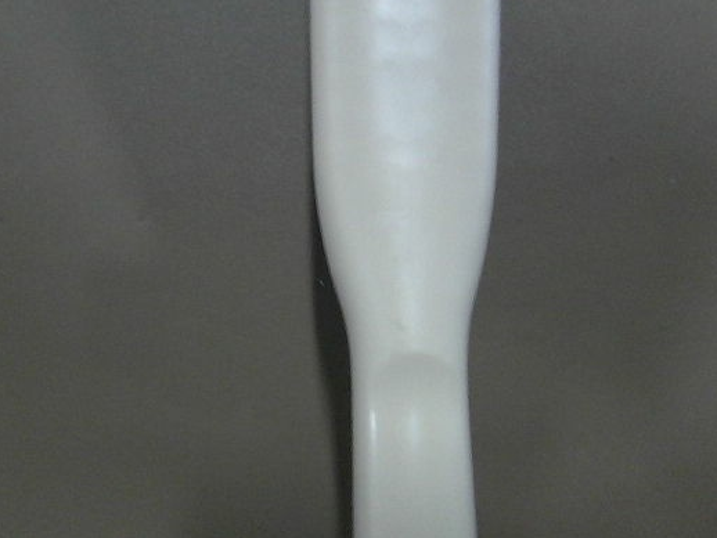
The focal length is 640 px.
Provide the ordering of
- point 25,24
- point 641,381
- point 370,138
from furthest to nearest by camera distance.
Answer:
point 641,381
point 25,24
point 370,138

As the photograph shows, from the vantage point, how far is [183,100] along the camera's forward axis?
0.193 meters

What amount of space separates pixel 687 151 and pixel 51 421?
22.0cm

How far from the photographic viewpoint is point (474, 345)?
8.22 inches

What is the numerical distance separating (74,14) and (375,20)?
0.093 meters

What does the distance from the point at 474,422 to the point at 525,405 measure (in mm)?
18

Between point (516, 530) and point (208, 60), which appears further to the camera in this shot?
point (516, 530)

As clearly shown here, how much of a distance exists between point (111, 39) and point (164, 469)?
0.138 meters

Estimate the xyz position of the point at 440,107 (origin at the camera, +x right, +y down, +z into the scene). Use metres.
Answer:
(0.021, -0.042, 0.166)

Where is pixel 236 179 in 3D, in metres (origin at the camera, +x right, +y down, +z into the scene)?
(-0.038, -0.028, 0.197)

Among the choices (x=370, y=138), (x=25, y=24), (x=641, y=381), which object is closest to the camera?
(x=370, y=138)

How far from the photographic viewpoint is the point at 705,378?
0.699ft

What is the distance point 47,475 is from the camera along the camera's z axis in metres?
0.211

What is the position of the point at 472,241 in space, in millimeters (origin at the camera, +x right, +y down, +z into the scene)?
(30, -7, 169)

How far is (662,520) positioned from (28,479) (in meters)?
0.213

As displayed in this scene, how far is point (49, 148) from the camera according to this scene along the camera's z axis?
19.4 cm

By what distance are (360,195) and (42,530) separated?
0.159 metres

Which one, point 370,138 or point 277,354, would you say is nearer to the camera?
point 370,138

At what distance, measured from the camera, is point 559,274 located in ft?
0.676

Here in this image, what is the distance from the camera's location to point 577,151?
19.9 cm

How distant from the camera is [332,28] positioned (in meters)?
0.169

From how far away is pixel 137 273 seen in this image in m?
0.201
